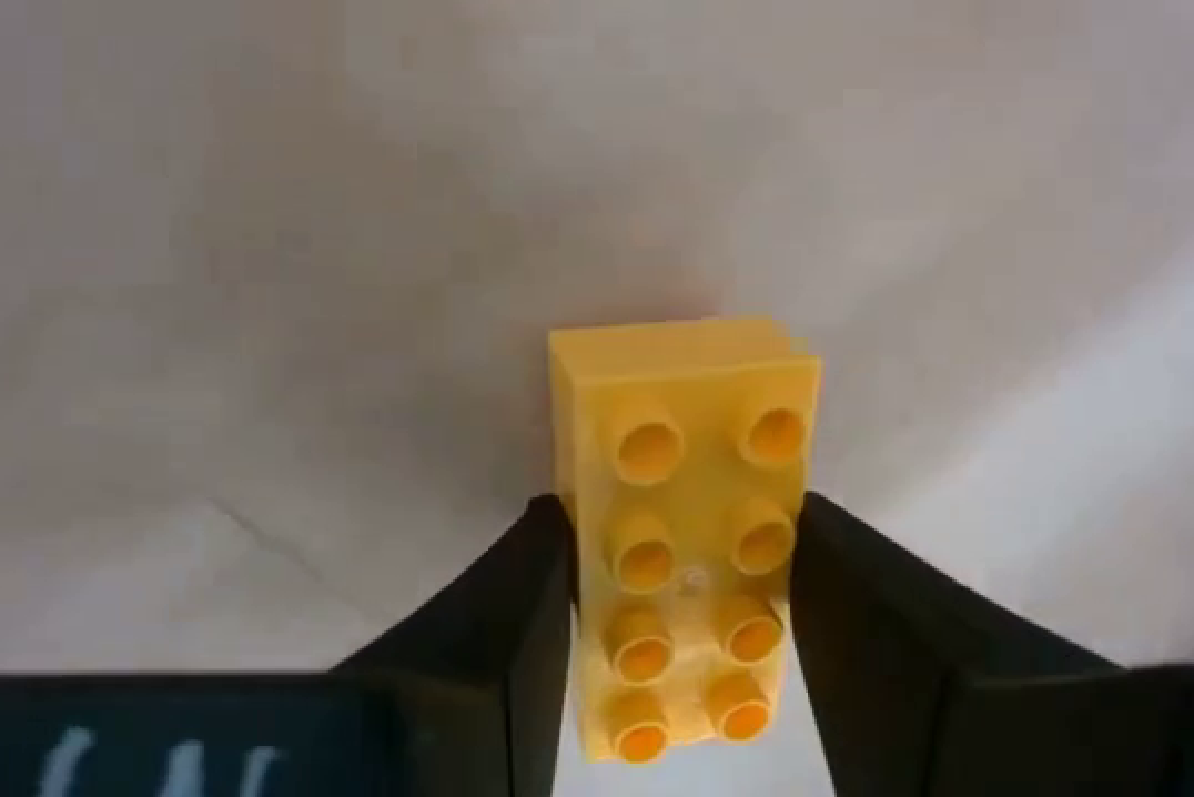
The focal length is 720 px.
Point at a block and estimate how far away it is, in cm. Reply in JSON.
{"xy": [680, 396], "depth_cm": 8.8}
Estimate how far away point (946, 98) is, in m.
0.11
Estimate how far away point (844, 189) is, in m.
0.11
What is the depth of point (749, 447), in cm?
9.0
